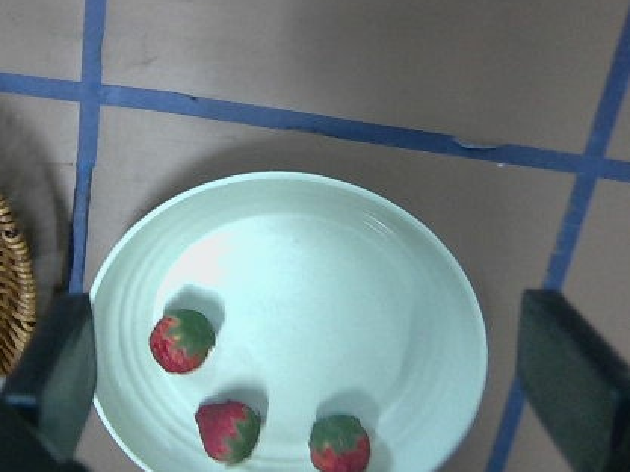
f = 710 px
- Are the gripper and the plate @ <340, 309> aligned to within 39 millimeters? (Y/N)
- N.
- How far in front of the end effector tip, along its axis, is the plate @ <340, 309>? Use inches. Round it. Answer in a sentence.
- The remaining forward travel before the fingers are even with the plate @ <340, 309> is 7 inches.
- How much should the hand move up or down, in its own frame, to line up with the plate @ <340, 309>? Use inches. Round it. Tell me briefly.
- Shift 3 inches down.
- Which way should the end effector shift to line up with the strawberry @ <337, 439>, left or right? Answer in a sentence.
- Compared with the jaws, the strawberry @ <337, 439> is off to the right.
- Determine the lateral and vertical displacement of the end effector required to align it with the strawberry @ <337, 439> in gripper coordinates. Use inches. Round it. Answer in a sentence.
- Move the gripper 1 inch to the right and 6 inches down.
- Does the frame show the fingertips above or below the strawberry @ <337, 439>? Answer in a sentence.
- In the frame, the fingertips are above the strawberry @ <337, 439>.
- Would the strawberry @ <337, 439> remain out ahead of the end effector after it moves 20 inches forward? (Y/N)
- N.
